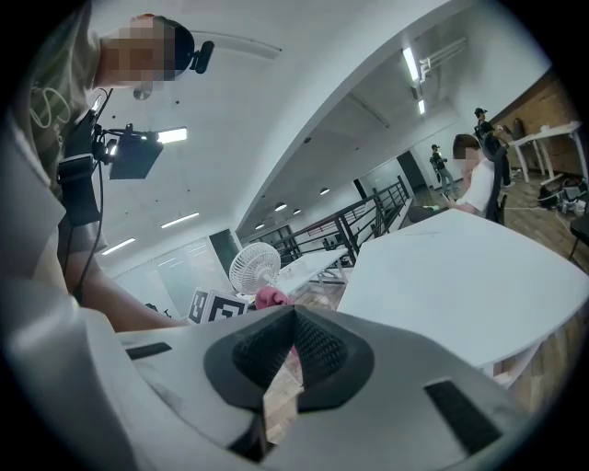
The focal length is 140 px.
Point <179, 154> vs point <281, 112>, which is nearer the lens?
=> Point <281, 112>.
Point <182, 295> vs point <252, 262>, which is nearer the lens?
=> Point <252, 262>.
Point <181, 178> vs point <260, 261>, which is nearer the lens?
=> Point <260, 261>.
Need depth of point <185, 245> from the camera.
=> It's about 4.20 m away.
